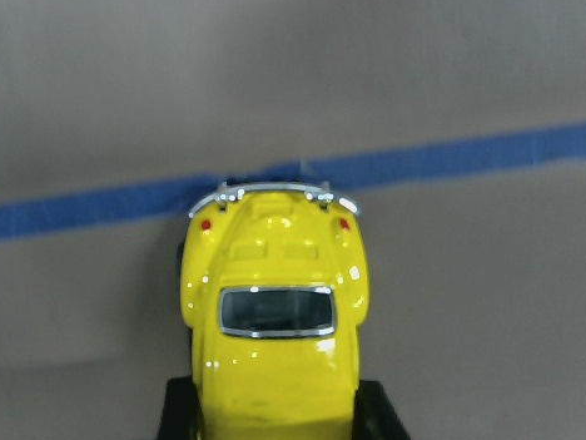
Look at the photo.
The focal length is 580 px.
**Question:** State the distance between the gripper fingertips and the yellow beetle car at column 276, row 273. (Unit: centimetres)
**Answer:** Around 4.8 cm, I'd say.

